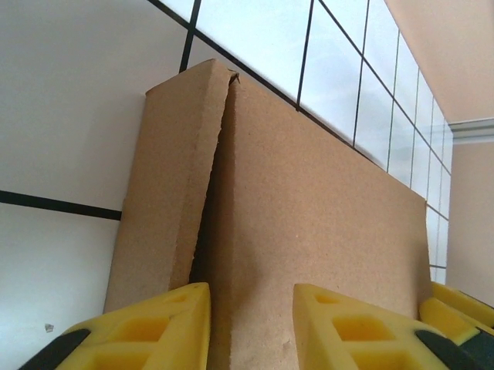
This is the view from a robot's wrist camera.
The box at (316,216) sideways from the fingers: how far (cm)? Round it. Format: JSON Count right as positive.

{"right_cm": 3}

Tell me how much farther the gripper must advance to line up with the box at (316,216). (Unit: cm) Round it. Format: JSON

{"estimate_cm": 5}

